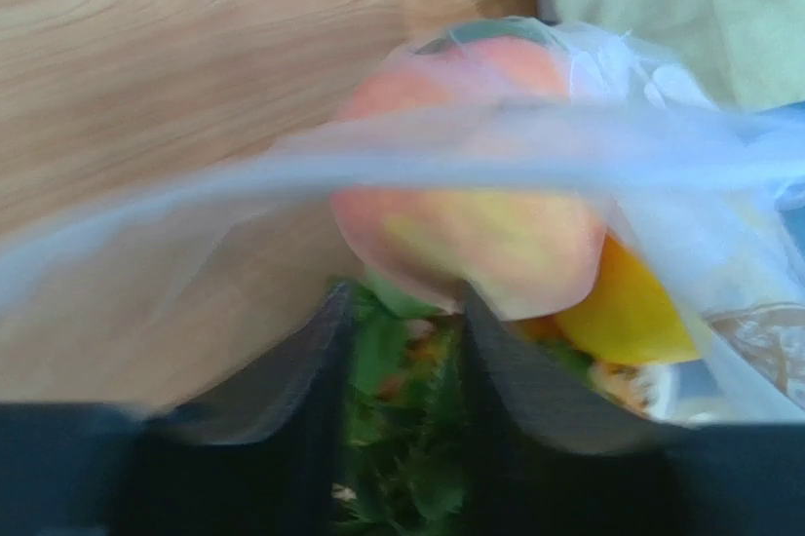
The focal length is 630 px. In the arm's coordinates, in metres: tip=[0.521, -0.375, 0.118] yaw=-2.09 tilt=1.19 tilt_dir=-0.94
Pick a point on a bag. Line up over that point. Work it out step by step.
Bag: pixel (189, 264)
Where the gripper would land: (204, 295)
Offset right in the picture ≈ -0.007 m
Offset up in the picture ≈ 0.010 m
Picture right, in the arm's axes = (cos(yaw), sin(yaw)) = (cos(-2.09), sin(-2.09)) = (-0.496, -0.868)
Picture up, in the arm's axes = (-sin(yaw), cos(yaw)) = (0.868, -0.496)
Move = offset right * picture right + offset up * picture up = -0.007 * (-0.496, -0.868) + 0.010 * (0.868, -0.496) = (0.012, 0.001) m
Goal = tip + move = (0.521, -0.375) + (0.012, 0.001) = (0.533, -0.374) m
Distance to move = sqrt(0.012^2 + 0.001^2) = 0.012 m
Lined up before the move (within 0.02 m)? 0.012 < 0.02, so yes
